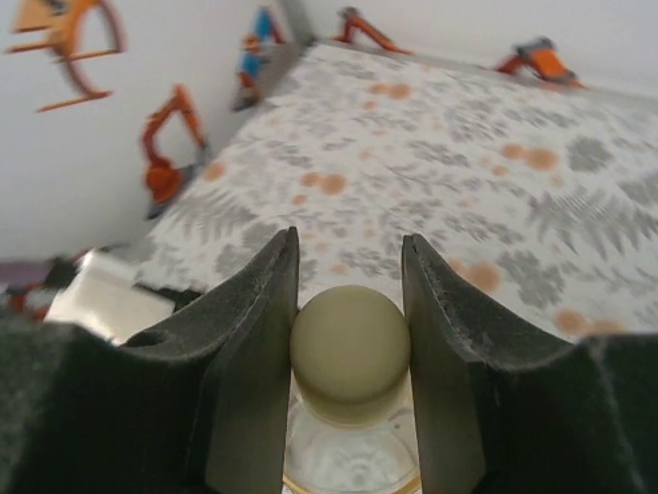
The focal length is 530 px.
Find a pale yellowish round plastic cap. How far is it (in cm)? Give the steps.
Pixel: (350, 345)
Endpoints: (350, 286), (350, 425)
Apparent size = 425 - 286 = 139 px
Actual size: about 3.2 cm
Depth = focal length * actual size / apparent size = 530 * 3.2 / 139 = 12.2 cm
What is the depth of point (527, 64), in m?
0.822
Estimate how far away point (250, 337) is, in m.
0.079
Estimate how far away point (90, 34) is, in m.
0.715
